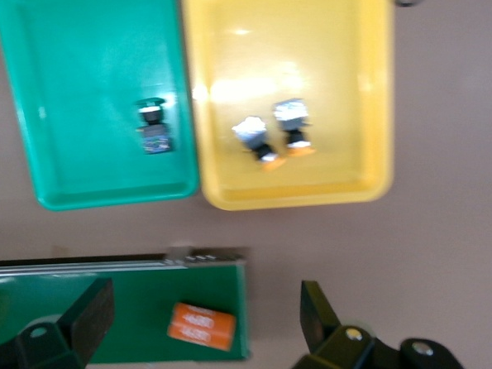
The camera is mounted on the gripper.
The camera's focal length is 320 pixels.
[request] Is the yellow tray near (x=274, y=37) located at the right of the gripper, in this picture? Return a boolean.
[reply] True
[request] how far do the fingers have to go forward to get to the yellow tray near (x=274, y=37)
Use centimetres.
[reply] 30.9
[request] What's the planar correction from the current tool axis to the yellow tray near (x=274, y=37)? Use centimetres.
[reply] right: 7.4 and up: 21.3
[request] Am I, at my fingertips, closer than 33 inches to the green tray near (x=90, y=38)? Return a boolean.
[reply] True
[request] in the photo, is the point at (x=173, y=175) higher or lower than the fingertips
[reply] Higher
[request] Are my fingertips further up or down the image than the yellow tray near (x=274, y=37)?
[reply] Down
